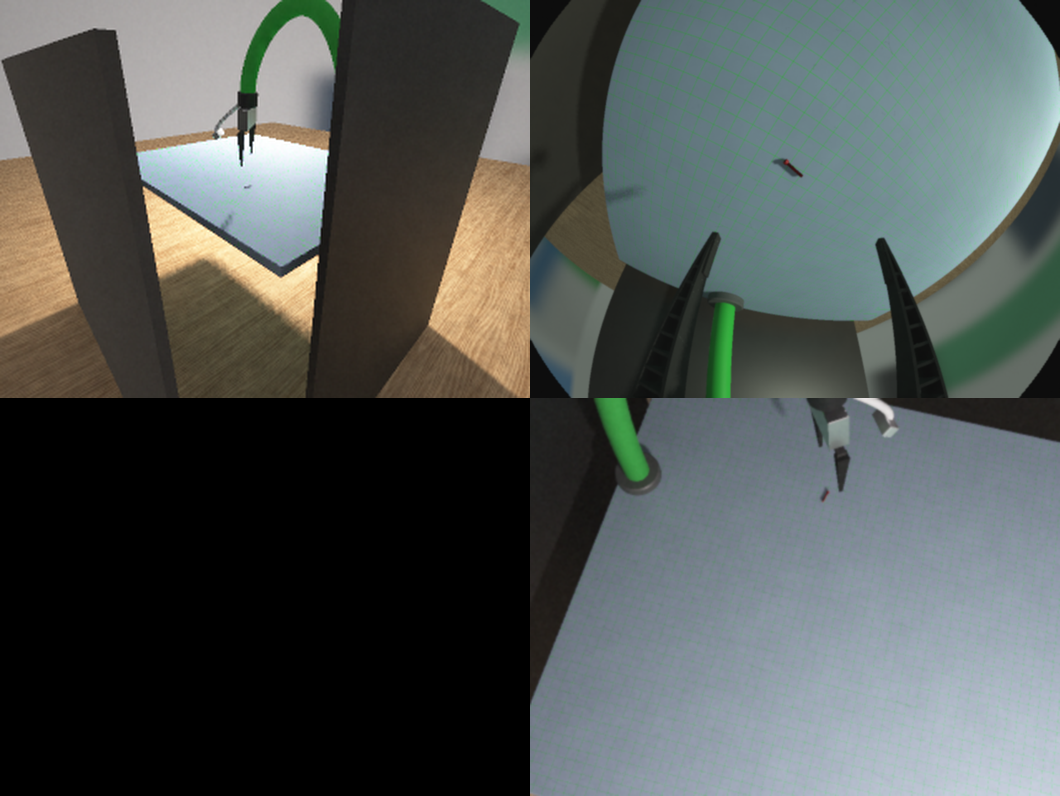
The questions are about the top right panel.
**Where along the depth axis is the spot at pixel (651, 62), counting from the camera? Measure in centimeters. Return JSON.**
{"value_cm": 10.8}

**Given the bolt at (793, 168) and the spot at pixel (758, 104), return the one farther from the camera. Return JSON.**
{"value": "bolt at (793, 168)"}

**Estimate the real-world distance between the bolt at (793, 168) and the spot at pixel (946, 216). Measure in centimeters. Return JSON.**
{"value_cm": 30.8}

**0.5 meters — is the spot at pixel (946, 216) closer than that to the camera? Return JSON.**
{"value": true}

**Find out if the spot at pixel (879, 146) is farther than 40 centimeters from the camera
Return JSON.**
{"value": false}

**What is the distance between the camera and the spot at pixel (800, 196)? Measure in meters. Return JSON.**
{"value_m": 0.219}

